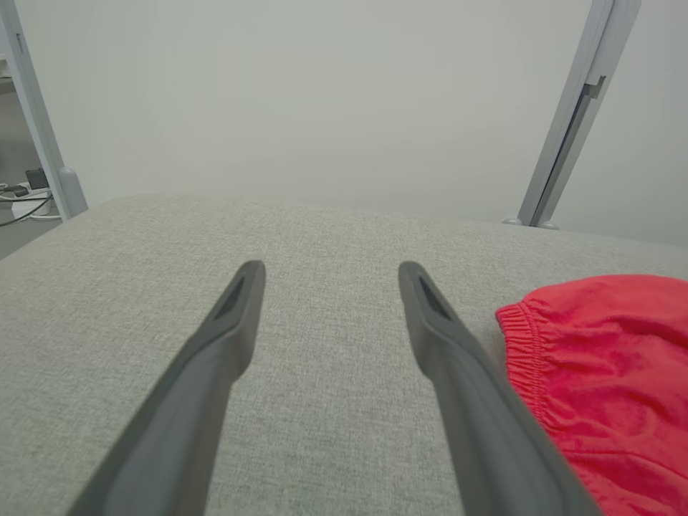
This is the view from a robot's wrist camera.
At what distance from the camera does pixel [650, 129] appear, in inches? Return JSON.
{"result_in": 22.1}
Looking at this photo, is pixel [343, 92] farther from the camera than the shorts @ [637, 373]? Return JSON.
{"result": true}
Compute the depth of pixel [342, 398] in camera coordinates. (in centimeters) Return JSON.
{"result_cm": 19.3}
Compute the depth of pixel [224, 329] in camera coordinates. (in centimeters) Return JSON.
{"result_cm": 7.9}
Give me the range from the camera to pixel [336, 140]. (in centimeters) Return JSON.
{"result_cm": 65.1}
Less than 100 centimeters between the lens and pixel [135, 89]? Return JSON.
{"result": true}
